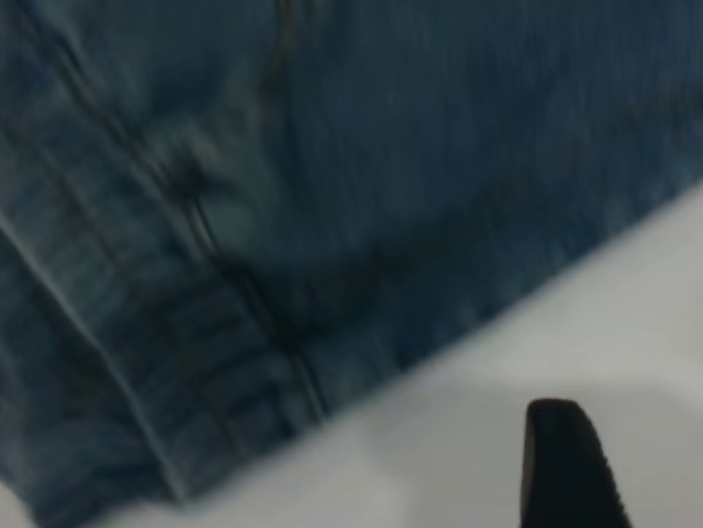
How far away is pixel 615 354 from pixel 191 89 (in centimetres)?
14.9

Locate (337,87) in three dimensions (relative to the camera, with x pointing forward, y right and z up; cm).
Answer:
(26.3, -0.4, 5.4)

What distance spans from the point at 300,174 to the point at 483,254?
6.0 centimetres

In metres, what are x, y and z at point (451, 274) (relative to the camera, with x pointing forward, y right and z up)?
(0.254, 0.030, -0.003)

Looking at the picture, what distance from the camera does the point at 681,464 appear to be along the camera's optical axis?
24.3cm

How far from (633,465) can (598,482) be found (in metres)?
0.156

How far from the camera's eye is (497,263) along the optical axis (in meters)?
0.252

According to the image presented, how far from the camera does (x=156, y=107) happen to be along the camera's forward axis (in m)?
0.262

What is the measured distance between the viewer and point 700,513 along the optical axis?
24.0 centimetres

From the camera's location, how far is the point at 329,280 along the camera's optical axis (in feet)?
0.841

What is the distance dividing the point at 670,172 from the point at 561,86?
4.1 cm

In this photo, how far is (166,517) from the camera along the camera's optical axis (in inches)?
10.38

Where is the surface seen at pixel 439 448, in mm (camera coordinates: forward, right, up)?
(254, 26, -55)

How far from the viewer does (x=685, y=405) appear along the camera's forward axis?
0.804ft

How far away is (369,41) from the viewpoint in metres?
0.264

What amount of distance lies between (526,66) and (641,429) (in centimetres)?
11.2

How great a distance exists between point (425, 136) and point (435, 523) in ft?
0.376

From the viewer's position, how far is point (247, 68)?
264 millimetres
